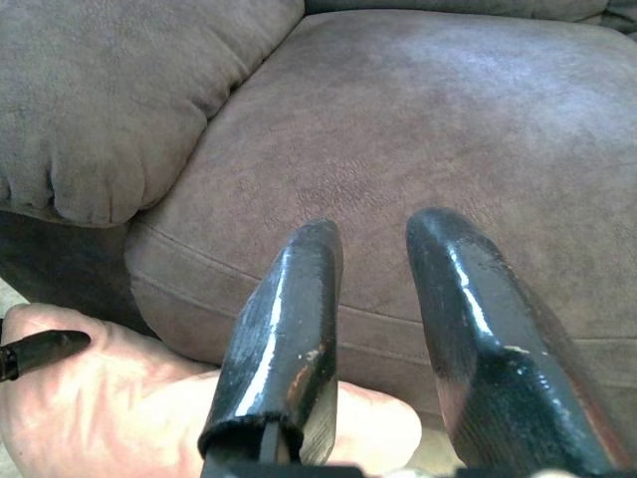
Prompt: How far is pixel [258, 97] from where the picture was taken? A rough figure will do.
Response: 387 millimeters

Prompt: Estimate depth: pixel [171, 40]. A rough figure will do.
Response: 329 millimeters

Prompt: Given 600 millimeters, is pixel [178, 70] nearer the camera than that?
Response: Yes

